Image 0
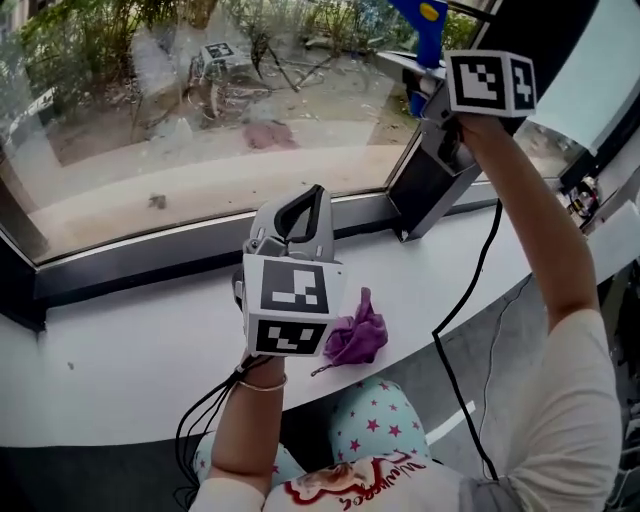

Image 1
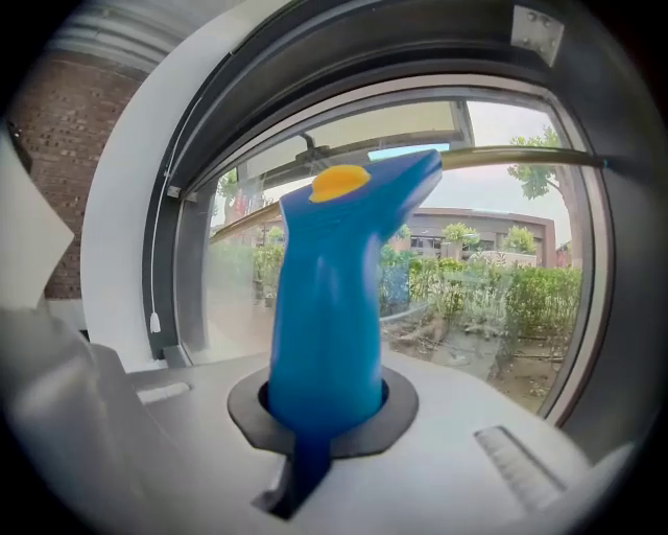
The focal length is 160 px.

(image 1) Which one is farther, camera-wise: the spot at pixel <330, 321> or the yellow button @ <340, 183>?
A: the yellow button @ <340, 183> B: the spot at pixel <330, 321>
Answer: A: the yellow button @ <340, 183>
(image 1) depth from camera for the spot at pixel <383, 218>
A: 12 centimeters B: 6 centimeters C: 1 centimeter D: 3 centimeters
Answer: B: 6 centimeters
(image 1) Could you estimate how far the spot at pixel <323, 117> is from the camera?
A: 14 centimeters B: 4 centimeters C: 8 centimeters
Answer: A: 14 centimeters
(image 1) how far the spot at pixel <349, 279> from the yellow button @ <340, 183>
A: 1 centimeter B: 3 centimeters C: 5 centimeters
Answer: C: 5 centimeters
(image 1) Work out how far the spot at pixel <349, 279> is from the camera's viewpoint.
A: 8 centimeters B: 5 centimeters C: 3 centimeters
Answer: B: 5 centimeters
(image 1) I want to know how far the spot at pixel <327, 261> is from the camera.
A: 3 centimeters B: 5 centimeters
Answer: B: 5 centimeters
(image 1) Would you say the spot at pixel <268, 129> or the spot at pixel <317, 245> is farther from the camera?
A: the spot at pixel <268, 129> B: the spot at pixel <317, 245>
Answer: A: the spot at pixel <268, 129>
